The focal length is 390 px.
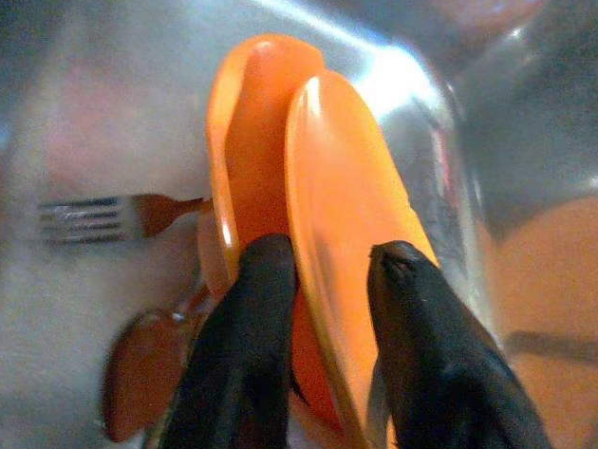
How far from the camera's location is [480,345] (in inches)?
2.47

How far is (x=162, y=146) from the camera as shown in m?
0.21

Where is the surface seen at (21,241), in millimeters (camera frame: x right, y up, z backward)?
(-114, -7, -158)

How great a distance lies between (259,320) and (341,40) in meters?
0.28

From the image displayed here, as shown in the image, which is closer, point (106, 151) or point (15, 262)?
point (15, 262)

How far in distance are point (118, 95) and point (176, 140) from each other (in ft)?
0.12

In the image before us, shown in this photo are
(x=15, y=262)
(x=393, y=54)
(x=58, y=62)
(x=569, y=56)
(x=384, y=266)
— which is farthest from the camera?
(x=393, y=54)

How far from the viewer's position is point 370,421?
0.282 feet

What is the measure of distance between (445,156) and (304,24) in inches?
6.26

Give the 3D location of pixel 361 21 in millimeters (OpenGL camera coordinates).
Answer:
(48, 158, -296)

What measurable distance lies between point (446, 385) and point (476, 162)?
0.30m

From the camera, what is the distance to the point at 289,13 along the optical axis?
0.917 feet

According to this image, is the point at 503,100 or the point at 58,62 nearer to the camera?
the point at 58,62

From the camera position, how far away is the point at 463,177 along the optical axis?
0.33 metres

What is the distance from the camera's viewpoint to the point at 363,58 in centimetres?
31.1

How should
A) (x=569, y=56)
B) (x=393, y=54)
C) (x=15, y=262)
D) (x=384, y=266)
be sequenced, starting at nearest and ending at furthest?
(x=384, y=266) < (x=15, y=262) < (x=569, y=56) < (x=393, y=54)

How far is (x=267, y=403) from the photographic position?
63 millimetres

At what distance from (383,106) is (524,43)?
11.3 cm

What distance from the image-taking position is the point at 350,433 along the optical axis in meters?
0.08

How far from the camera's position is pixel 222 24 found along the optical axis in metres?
0.26

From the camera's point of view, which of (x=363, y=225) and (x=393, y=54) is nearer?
(x=363, y=225)

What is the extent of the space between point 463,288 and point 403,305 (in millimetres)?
249

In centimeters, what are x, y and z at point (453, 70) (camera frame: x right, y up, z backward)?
(13.2, 13.1, -32.5)
